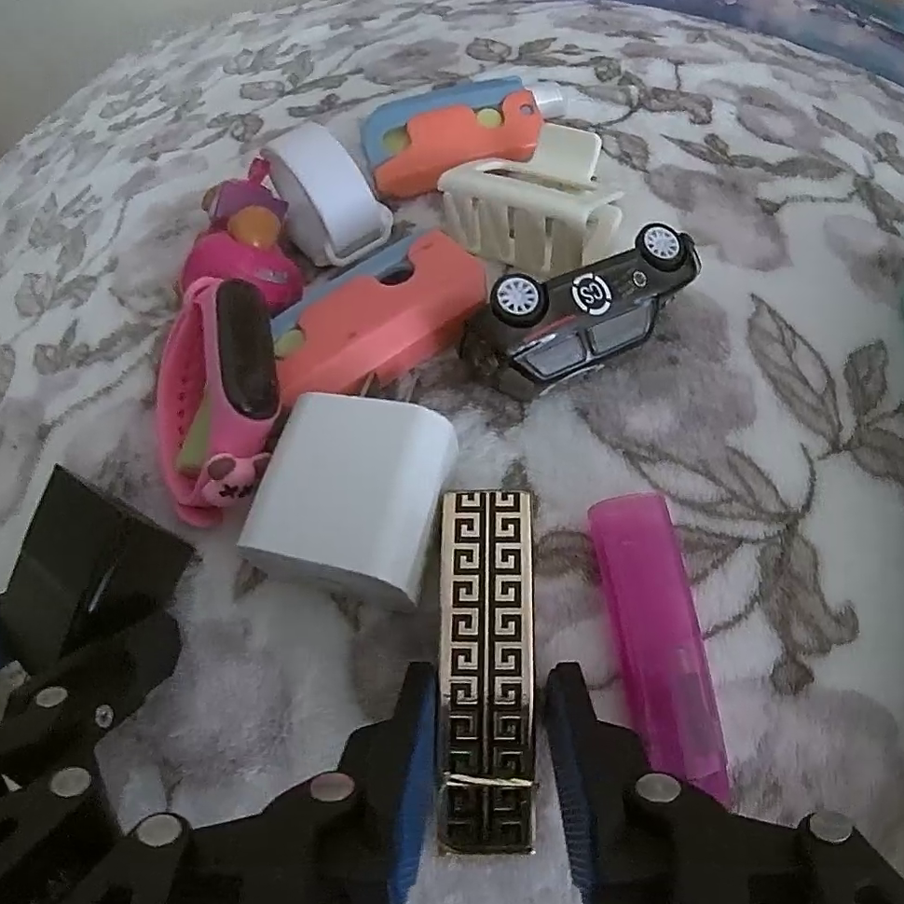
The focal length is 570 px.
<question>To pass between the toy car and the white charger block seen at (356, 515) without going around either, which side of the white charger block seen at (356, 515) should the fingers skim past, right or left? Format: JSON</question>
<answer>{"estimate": "right"}</answer>
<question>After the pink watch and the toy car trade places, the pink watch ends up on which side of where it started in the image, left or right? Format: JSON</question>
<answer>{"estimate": "right"}</answer>
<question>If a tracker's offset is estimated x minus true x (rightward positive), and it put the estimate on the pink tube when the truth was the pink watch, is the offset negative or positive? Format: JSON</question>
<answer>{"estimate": "positive"}</answer>
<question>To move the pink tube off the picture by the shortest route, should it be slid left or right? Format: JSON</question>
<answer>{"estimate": "right"}</answer>
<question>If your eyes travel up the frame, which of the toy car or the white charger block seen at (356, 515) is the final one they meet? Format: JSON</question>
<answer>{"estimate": "the toy car"}</answer>
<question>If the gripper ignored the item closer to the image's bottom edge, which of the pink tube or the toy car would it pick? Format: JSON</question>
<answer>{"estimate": "the toy car"}</answer>
